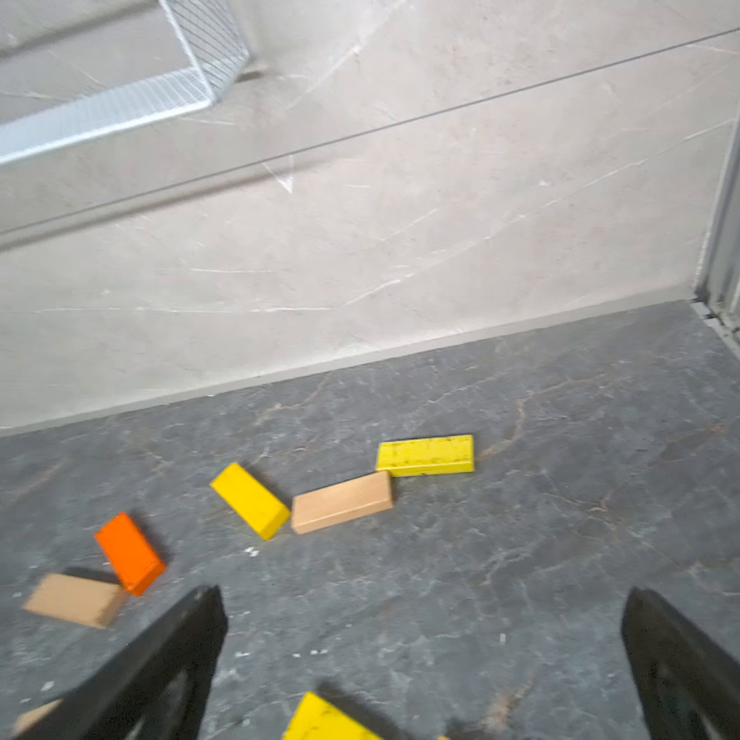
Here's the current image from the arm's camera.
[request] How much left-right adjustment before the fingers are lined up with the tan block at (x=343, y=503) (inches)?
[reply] 3.1 inches to the left or so.
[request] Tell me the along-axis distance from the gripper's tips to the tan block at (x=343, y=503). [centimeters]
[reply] About 21.4 centimeters.
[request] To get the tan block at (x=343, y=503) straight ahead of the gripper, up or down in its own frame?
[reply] Move down.
